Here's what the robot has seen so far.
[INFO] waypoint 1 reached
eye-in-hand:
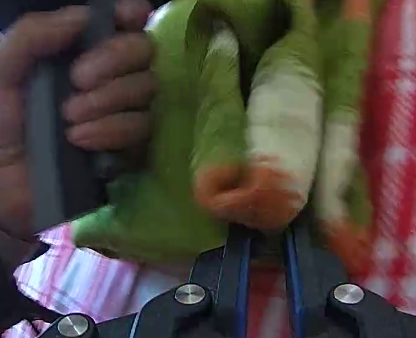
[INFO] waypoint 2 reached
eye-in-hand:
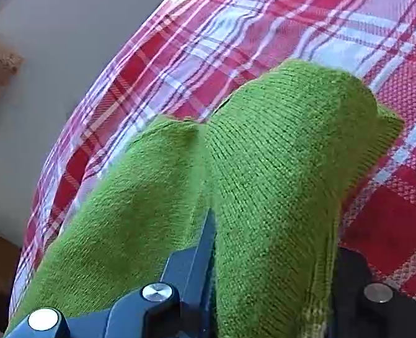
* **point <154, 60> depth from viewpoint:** 16.1 inches
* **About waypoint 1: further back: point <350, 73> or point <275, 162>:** point <350, 73>
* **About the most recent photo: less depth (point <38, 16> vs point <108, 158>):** point <108, 158>
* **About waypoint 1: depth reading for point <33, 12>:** 5.8 inches
